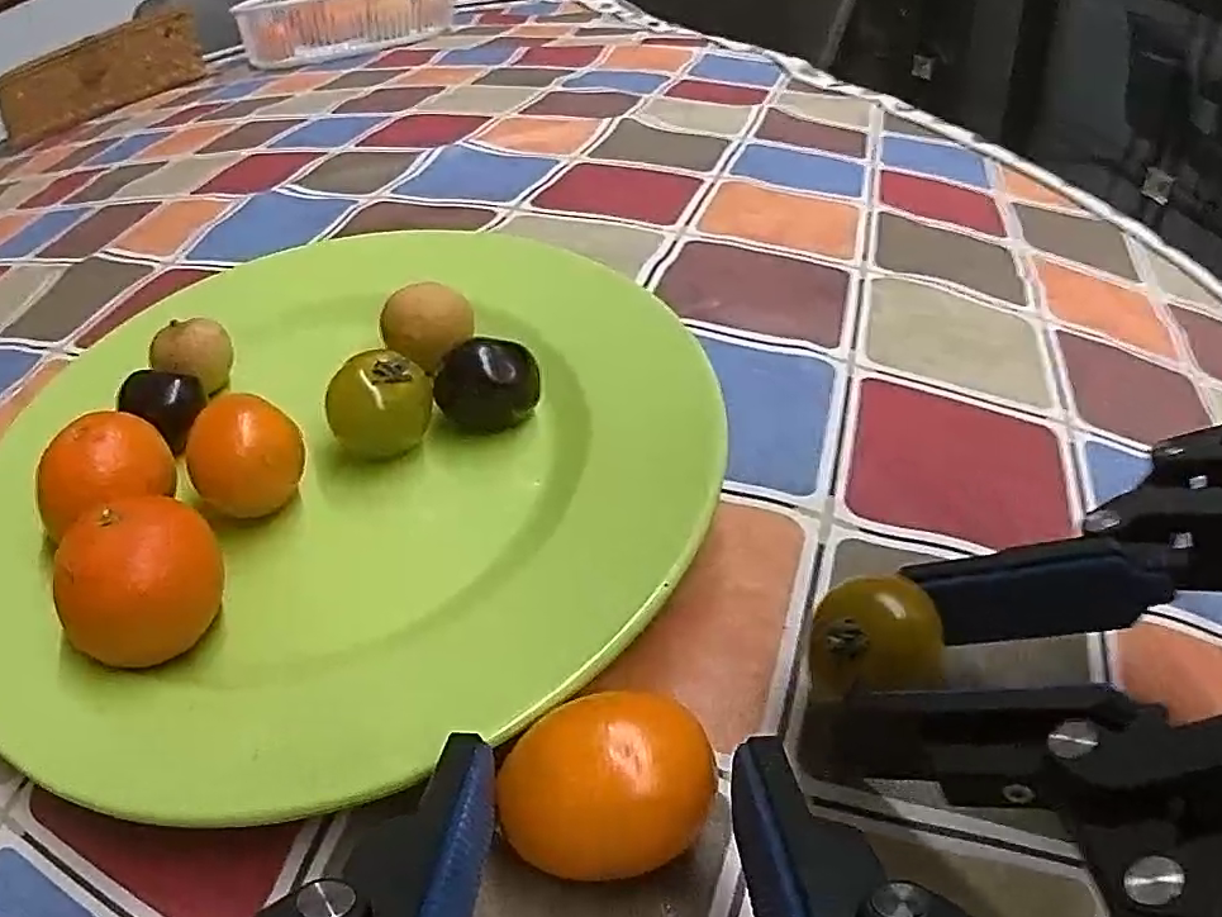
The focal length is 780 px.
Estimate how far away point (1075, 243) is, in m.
0.333
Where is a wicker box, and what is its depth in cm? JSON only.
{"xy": [99, 70], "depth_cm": 59.9}
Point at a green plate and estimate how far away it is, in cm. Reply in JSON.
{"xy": [493, 585], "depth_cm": 16.7}
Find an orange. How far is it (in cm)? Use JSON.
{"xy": [607, 784], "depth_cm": 11.7}
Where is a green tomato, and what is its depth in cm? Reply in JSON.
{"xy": [874, 633], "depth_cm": 13.1}
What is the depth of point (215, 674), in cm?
15.2
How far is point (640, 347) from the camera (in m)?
0.214
